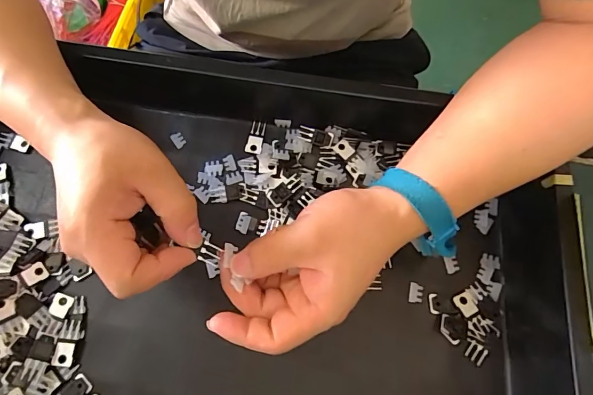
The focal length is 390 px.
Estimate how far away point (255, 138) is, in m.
0.38
